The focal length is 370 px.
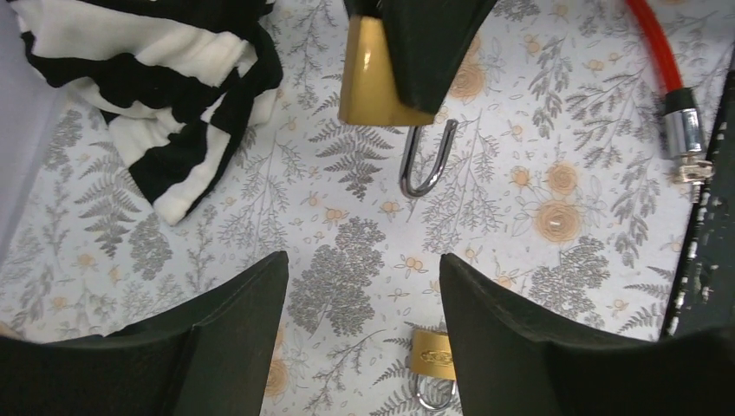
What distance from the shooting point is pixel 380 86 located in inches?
4.50

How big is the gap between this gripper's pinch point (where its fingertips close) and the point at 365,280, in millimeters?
233

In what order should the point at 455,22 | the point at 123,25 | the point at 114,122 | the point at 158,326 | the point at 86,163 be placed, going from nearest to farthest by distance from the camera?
the point at 158,326 < the point at 455,22 < the point at 123,25 < the point at 114,122 < the point at 86,163

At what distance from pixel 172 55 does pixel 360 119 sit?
0.336m

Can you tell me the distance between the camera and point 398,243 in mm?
376

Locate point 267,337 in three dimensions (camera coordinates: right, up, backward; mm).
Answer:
(-34, -41, -122)

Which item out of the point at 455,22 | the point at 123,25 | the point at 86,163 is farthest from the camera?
the point at 86,163

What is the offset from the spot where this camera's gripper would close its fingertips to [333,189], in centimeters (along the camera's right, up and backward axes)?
(-3.6, 4.3, -24.4)

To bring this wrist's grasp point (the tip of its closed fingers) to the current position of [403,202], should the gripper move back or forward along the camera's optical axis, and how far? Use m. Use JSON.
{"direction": "forward", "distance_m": 0.231}

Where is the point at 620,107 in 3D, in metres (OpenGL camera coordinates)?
(0.243, 0.101, -0.358)

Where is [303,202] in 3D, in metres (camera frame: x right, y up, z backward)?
(-0.070, 0.010, -0.397)

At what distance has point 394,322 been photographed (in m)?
0.367

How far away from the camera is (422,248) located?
1.220ft

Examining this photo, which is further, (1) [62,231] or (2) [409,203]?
(1) [62,231]

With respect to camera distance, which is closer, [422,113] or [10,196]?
[422,113]

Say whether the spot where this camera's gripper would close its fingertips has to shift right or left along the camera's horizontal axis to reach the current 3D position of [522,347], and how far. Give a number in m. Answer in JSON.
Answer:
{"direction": "right", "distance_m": 0.031}

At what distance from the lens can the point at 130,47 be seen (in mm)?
362

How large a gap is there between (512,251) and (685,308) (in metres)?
0.154

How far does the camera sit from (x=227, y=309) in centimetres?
8.8

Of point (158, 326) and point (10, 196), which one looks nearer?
point (158, 326)

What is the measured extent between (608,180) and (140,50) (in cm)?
47.3

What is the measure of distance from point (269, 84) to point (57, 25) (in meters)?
0.194

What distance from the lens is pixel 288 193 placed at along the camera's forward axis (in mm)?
401

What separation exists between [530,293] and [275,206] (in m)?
0.272

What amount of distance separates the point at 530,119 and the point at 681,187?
5.86 inches

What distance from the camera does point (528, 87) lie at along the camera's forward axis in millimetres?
374

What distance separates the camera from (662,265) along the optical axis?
0.336 m
